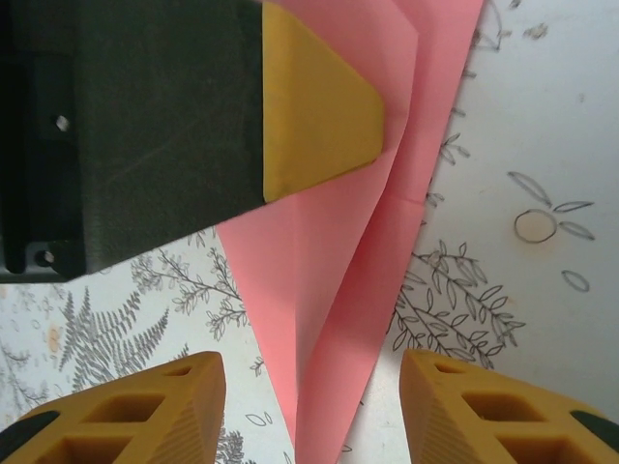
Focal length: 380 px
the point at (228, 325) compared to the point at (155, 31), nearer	point at (155, 31)
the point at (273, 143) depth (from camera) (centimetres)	7.0
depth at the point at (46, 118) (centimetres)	6.9
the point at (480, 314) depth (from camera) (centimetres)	9.6
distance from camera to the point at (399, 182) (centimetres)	10.4
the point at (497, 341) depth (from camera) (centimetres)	9.4
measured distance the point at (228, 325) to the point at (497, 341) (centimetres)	9.3
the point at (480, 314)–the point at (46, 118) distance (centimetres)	10.4
